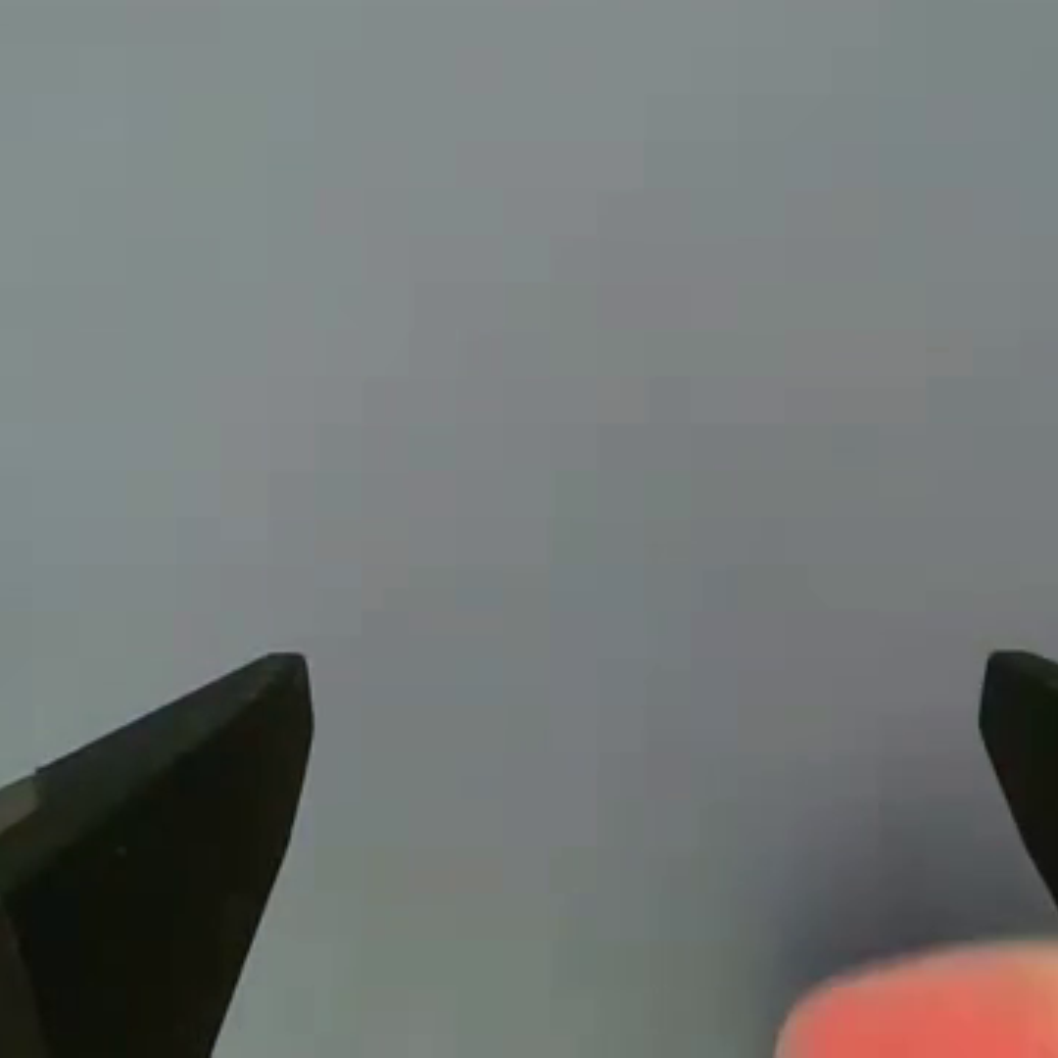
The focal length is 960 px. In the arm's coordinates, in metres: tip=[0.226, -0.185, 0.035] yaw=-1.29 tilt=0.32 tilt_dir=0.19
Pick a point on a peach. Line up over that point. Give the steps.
Peach: at (959, 1009)
Spot straight below the gripper: (619, 660)
Gap right in the image ≈ 0.052 m
Gap up in the image ≈ -0.054 m
Image right, in the arm's axes = (cos(yaw), sin(yaw)) = (cos(-1.29), sin(-1.29)) = (0.277, -0.961)
Image up, in the arm's axes = (-sin(yaw), cos(yaw)) = (0.961, 0.277)
Move = gap right × image right + gap up × image up = 0.052 × (0.277, -0.961) + (-0.054) × (0.961, 0.277) = (-0.037, -0.065) m
New position = tip + move = (0.226, -0.185) + (-0.037, -0.065) = (0.189, -0.250) m
Distance to move = √((-0.037)² + (-0.065)²) = 0.075 m
Lined up before moving (within 0.02 m)? 0.075 ≥ 0.02, so no
